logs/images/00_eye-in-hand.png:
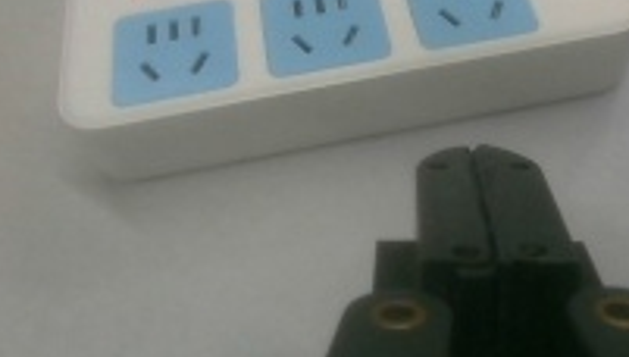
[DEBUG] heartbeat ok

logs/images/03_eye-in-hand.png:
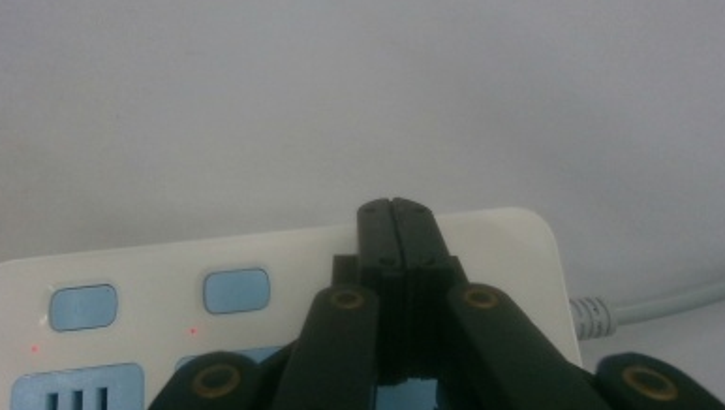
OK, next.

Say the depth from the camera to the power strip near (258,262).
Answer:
approx. 114mm
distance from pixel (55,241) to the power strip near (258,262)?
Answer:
approx. 85mm
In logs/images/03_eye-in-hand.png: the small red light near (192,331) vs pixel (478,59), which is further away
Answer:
pixel (478,59)
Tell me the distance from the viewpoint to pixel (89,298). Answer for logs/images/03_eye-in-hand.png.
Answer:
approx. 110mm
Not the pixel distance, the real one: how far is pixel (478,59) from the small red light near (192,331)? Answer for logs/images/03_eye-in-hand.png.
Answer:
approx. 141mm
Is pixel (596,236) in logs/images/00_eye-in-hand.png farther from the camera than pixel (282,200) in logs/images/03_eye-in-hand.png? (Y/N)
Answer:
Y
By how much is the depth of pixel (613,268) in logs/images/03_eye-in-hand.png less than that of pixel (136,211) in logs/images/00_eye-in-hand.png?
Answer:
57mm
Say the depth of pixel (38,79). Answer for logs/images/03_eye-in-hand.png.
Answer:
approx. 154mm
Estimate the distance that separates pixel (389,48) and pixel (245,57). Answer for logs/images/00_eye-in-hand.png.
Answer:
approx. 40mm
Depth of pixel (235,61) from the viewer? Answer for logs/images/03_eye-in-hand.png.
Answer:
approx. 159mm
